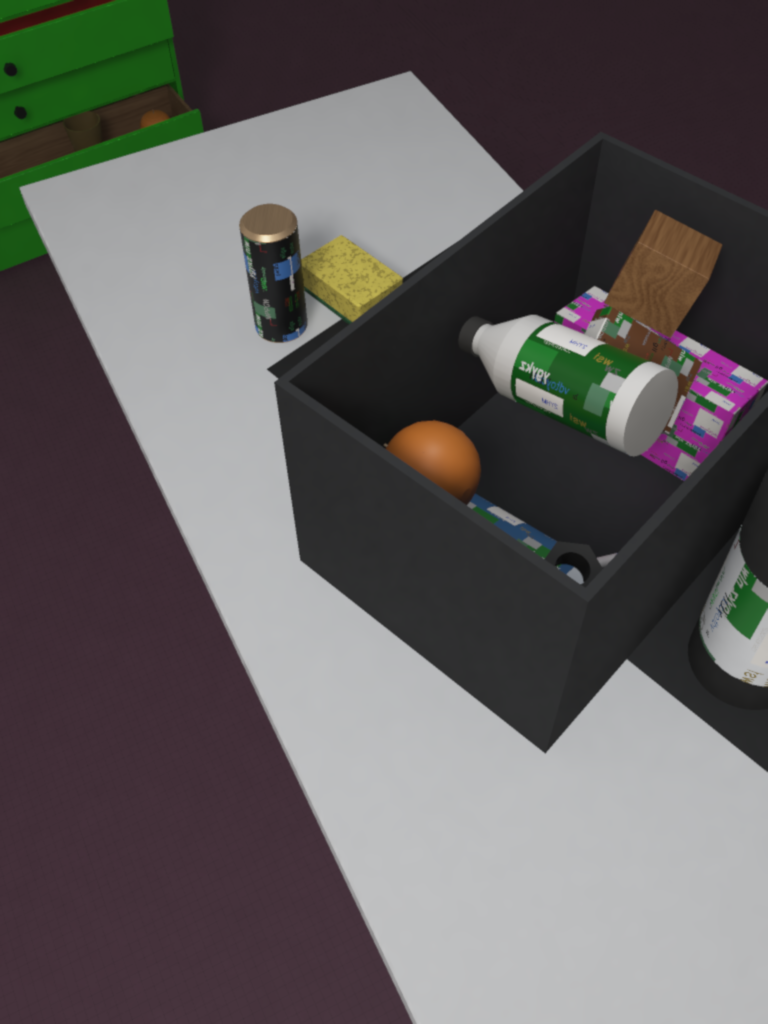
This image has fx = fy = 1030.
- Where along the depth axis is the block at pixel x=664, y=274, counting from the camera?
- 30.9 inches
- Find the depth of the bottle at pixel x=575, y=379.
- 29.2 inches
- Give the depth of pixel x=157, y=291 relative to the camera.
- 42.5 inches
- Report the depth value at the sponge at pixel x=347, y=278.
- 40.5 inches
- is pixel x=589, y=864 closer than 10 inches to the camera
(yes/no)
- No
